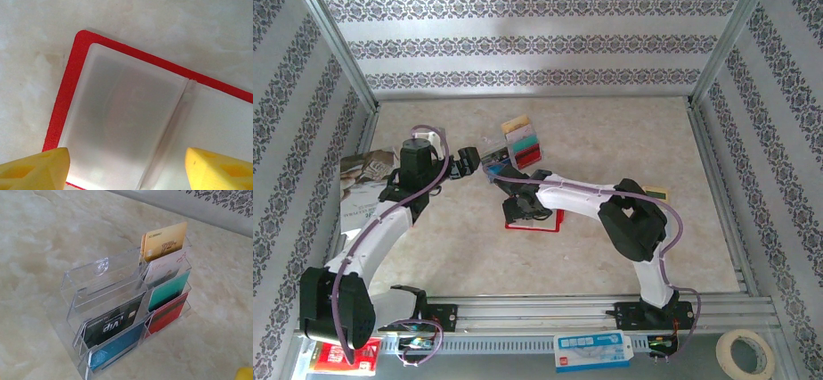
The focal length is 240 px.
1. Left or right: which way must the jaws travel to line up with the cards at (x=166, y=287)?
right
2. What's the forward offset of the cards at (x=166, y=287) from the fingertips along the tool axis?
approx. 21.7 cm
